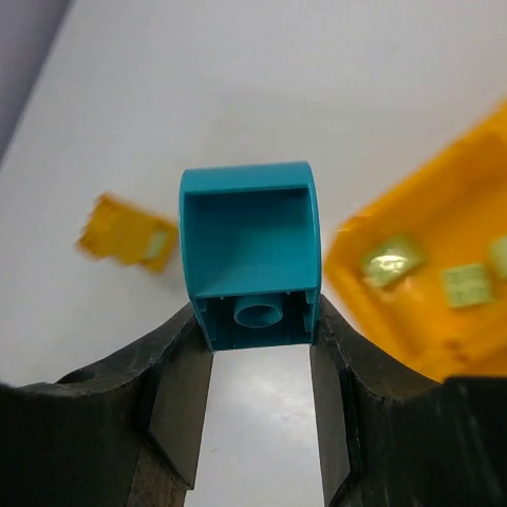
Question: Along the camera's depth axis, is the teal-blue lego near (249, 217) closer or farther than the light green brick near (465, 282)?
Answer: closer

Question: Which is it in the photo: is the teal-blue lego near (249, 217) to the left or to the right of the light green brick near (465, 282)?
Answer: left

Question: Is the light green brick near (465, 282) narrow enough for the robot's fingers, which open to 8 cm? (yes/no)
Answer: yes

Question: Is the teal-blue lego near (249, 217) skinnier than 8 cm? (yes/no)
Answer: yes

